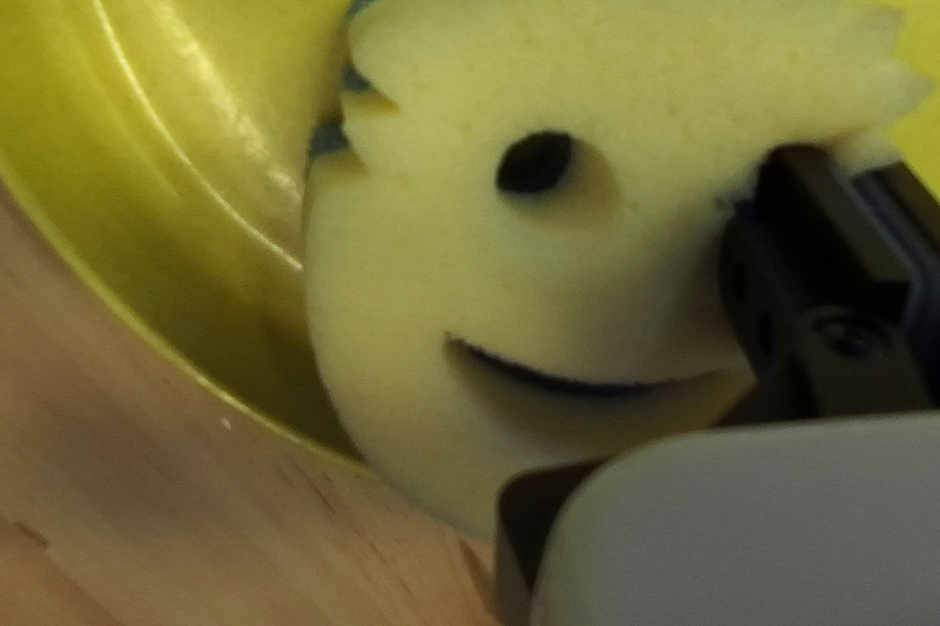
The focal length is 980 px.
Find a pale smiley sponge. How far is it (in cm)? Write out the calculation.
Position in the image: (611, 48)
Edges: (348, 51), (716, 293)
Span in the image = √((716 − 348)² + (293 − 51)²) = 440 px
True span ≈ 6.8 cm
Distance from the camera = focal length × true span ÷ span in the image = 980 × 6.8 ÷ 440 = 15.1 cm
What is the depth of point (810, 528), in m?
0.070
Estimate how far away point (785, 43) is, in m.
0.139
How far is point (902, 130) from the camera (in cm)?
18.3
